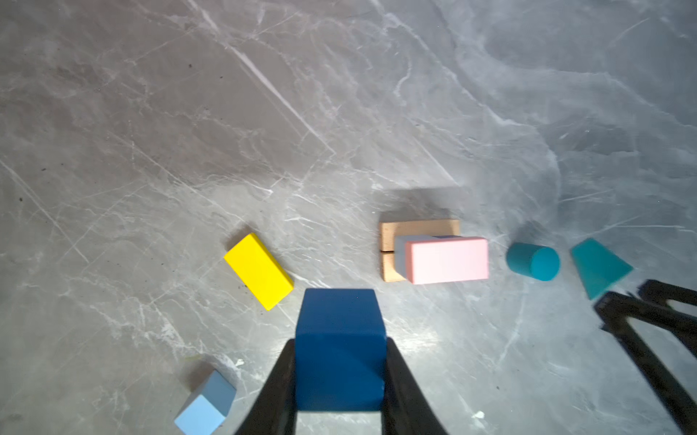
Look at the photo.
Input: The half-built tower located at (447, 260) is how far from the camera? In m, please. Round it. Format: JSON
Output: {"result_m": 0.19}
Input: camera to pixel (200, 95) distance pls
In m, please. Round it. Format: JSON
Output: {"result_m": 0.22}
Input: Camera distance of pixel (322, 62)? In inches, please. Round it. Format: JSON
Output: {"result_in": 9}
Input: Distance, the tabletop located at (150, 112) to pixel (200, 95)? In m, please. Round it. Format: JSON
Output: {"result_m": 0.05}
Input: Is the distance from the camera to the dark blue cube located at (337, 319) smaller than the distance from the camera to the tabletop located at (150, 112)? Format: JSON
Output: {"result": true}
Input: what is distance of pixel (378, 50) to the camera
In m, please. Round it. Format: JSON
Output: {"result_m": 0.24}
